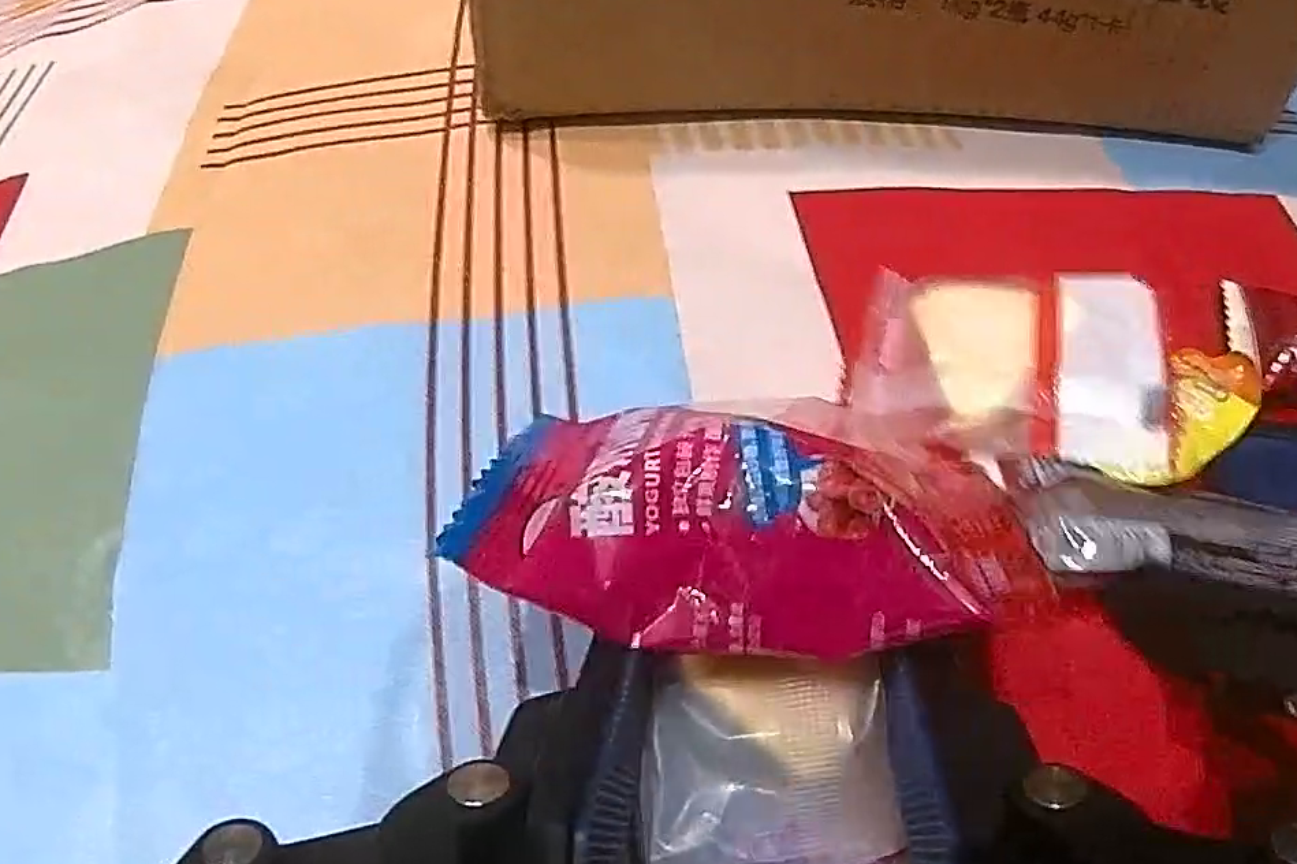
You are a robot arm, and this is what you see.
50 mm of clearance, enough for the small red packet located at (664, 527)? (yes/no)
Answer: Yes.
